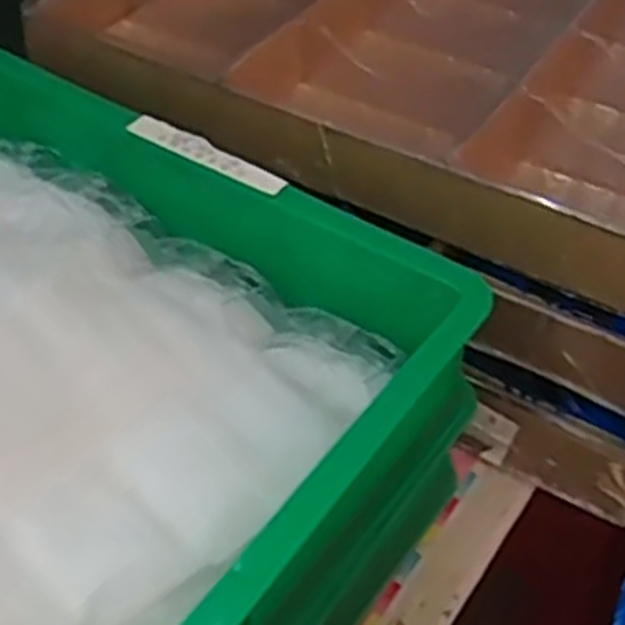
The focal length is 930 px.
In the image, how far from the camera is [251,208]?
46.5cm

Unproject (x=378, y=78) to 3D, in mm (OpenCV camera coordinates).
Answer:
(42, -148, 573)

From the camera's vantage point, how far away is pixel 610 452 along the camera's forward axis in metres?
0.477

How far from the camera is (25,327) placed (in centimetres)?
40.3

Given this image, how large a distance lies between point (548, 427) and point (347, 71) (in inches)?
10.05

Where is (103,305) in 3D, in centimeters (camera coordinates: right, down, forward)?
(-9.2, -0.4, 42.5)

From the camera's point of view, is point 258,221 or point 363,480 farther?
point 258,221

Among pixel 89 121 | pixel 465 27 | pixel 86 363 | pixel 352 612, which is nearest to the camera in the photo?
pixel 86 363

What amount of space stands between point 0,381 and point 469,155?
0.301 metres

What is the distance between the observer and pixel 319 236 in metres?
0.445

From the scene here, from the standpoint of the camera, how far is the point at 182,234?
20.02 inches

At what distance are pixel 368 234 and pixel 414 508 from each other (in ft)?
0.483

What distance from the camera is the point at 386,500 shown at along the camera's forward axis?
44.4 cm

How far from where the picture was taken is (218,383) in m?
0.412

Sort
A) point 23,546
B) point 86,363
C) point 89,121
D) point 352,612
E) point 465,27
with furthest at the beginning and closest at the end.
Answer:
1. point 465,27
2. point 89,121
3. point 352,612
4. point 86,363
5. point 23,546

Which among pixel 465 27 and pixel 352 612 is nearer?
pixel 352 612

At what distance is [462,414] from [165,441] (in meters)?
0.156

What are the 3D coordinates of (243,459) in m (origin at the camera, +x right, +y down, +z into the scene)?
(-0.028, 0.059, 0.389)

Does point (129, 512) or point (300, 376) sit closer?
point (129, 512)

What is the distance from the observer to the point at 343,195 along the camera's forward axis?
0.517 m

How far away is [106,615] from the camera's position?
0.344 m

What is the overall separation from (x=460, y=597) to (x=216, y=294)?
0.198 metres

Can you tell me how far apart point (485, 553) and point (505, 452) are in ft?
0.187
